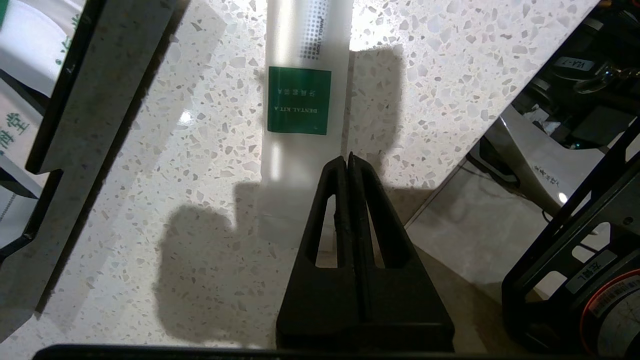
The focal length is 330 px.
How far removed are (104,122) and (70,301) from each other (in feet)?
0.434

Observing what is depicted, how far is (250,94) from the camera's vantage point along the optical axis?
156mm

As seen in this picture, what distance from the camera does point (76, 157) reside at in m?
0.137

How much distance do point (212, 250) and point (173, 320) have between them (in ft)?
0.191

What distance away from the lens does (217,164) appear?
168 mm

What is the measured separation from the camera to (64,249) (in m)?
0.190

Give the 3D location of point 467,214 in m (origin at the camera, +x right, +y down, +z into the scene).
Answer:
(0.509, 0.102, 1.119)

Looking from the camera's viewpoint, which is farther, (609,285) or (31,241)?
(609,285)

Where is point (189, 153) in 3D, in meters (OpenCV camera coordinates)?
(-0.067, -0.016, 0.167)

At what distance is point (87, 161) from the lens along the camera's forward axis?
0.147 metres

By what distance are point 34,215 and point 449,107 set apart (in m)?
0.192

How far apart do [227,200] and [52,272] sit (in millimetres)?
123

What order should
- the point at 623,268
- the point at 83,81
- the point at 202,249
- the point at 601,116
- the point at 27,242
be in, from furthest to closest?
the point at 601,116, the point at 623,268, the point at 202,249, the point at 27,242, the point at 83,81

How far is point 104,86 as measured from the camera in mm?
126

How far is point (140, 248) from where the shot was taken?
18.7 centimetres

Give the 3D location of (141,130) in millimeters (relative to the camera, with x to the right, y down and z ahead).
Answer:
(-91, -27, 165)

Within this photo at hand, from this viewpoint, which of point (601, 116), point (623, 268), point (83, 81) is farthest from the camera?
point (601, 116)

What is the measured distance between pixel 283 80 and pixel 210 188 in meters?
0.071

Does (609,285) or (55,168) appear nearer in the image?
(55,168)

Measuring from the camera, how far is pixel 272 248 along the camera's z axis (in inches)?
7.13

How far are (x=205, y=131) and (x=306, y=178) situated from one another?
5.6 cm

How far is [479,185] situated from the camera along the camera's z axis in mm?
1088

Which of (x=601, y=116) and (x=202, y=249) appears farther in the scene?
(x=601, y=116)
